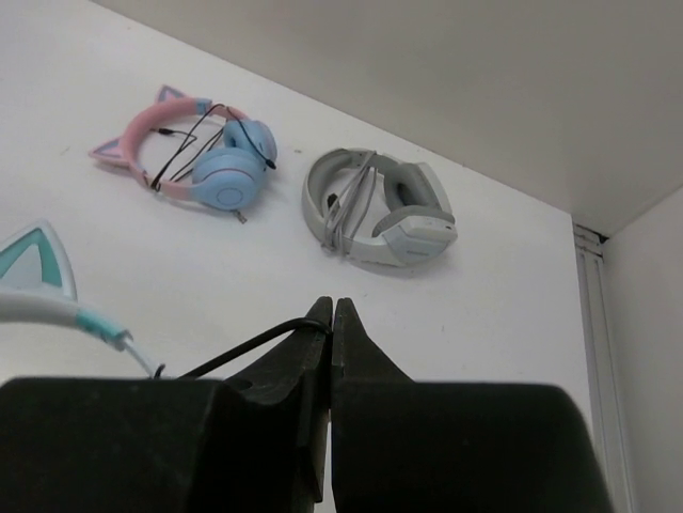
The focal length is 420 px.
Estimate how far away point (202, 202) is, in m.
0.542
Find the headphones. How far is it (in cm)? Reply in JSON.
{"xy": [228, 175], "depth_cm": 51.5}
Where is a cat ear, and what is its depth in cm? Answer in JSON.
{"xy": [34, 261], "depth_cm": 21.0}
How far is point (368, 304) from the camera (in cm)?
56.0
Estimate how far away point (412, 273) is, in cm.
61.1
